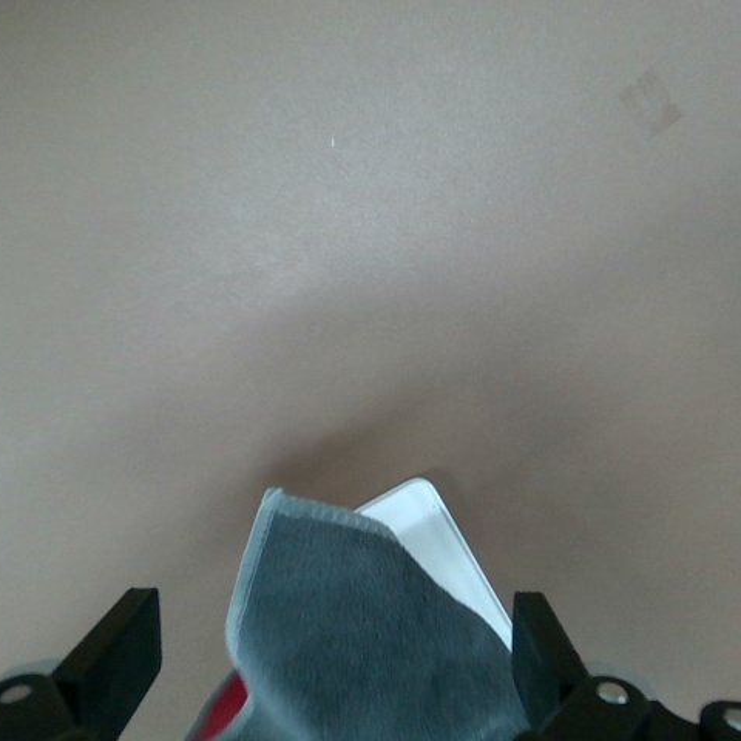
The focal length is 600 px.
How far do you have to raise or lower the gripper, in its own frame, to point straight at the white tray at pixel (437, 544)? 4.2 cm down
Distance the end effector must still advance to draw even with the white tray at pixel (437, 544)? 15.6 cm
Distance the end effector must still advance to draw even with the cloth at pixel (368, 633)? 3.5 cm
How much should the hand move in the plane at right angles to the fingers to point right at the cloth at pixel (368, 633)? 0.7 cm right / 2.8 cm down
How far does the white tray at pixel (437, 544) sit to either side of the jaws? 4.3 cm right
